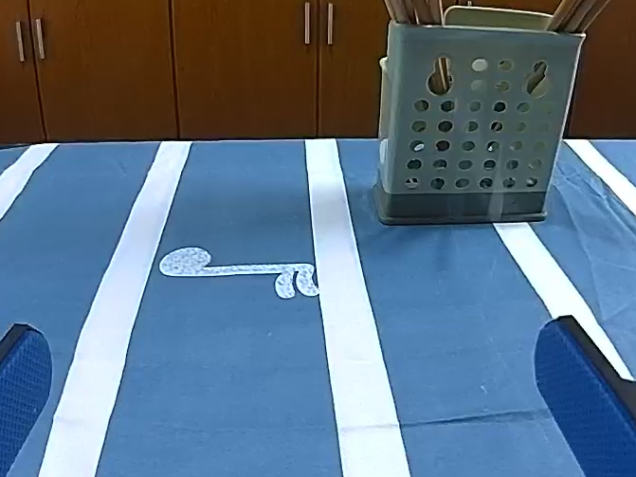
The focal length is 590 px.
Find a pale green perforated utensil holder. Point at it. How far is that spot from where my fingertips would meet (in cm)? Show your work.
Where the fingertips would meet: at (292, 310), depth ≈ 13.1 cm
Pale green perforated utensil holder: at (472, 135), depth ≈ 37.5 cm
Ahead = object depth − fingertip depth = 37.5 − 13.1 = 24.4 cm
Right of the fingertips ≈ 11.8 cm
Down from the fingertips ≈ -5.0 cm
Straight-line distance = √(ahead² + right² + down²) = √(24.4² + 11.8² + (-5.0)²) = 27.6 cm
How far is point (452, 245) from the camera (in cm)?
37.8
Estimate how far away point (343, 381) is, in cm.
26.6
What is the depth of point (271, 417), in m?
0.24
